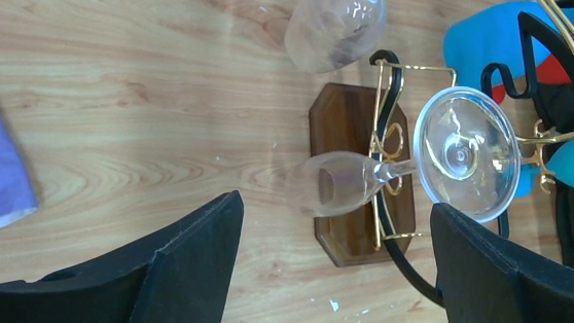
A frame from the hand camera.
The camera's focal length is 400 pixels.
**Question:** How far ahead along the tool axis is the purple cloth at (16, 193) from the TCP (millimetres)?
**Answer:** roughly 89 mm

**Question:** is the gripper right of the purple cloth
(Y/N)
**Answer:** Y

